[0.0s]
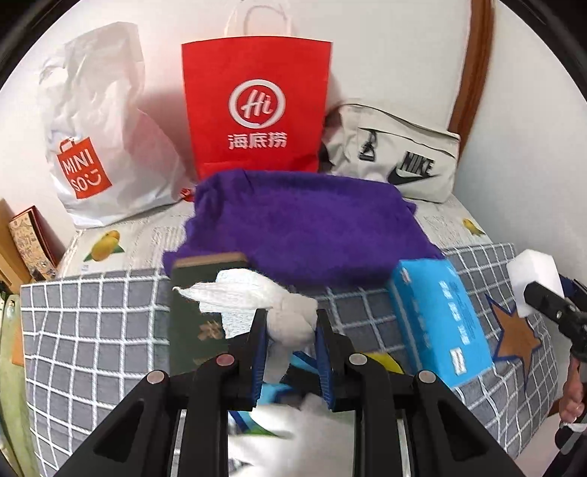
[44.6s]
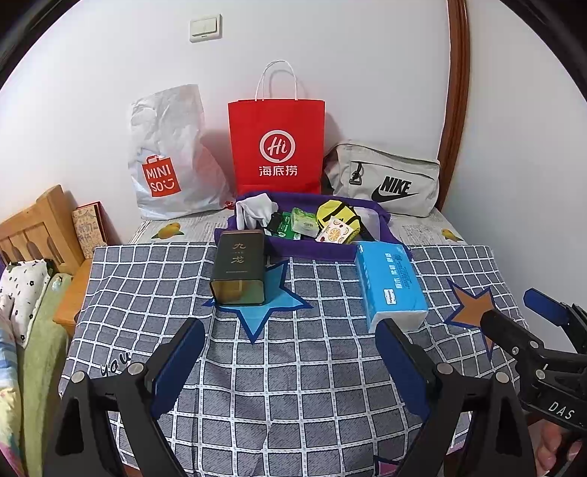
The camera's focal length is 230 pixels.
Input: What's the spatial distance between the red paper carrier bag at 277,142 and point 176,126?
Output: 9.4 inches.
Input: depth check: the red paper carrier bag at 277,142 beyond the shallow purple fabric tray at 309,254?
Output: Yes.
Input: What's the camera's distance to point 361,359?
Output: 10.8 inches.
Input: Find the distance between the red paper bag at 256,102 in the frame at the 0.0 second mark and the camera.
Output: 12.3 inches.
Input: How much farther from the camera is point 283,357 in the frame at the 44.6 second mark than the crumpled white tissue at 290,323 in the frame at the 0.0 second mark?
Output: 6.7 inches.
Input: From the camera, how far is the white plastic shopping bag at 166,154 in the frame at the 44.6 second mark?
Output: 16.6 inches.
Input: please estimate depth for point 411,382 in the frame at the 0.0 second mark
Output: 2.5 inches.
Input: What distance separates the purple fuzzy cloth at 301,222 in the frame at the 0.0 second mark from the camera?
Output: 13.9 inches.
